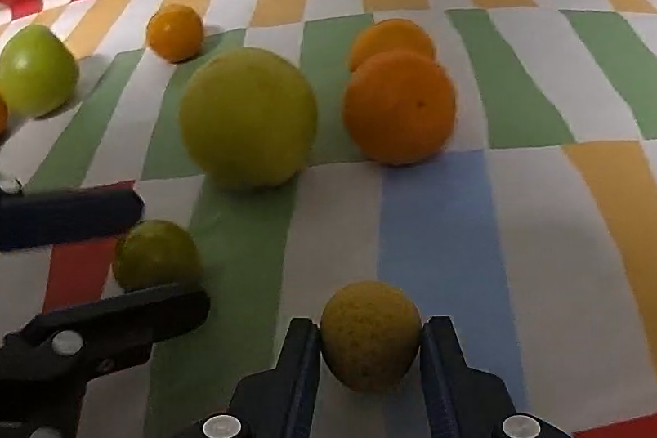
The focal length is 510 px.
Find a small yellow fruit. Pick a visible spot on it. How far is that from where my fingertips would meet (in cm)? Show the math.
Where the fingertips would meet: at (373, 336), depth: about 12.9 cm
Small yellow fruit: at (371, 334), depth: about 11.3 cm
Ahead = object depth - fingertip depth = 11.3 - 12.9 = -1.6 cm
Right of the fingertips: about -0.1 cm
Down from the fingertips: about -0.5 cm
Straight-line distance = sqrt(ahead^2 + right^2 + down^2) = sqrt((-1.6)^2 + (-0.1)^2 + (-0.5)^2) = 1.7 cm
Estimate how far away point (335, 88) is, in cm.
22.3
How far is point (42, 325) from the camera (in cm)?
10.0
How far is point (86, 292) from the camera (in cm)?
15.7
